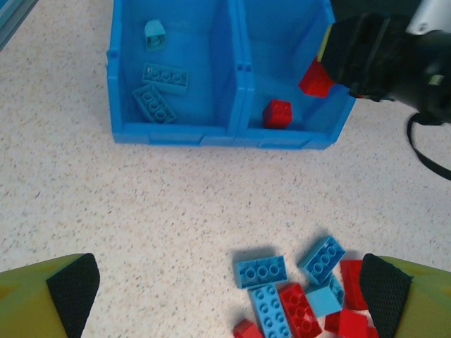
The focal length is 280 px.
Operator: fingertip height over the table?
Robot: 10.6in
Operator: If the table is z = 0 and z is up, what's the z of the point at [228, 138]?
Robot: 2.1in
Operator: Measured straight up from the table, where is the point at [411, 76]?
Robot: 9.3in
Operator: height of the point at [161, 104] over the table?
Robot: 0.6in
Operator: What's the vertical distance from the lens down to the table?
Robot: 14.4in
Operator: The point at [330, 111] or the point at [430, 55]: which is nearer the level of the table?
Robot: the point at [330, 111]
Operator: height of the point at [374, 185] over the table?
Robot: 0.0in
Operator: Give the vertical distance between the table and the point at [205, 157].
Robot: 0.0in
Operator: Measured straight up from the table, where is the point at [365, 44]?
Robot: 8.7in
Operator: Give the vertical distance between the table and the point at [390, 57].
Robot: 9.0in
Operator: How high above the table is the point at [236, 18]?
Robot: 4.4in
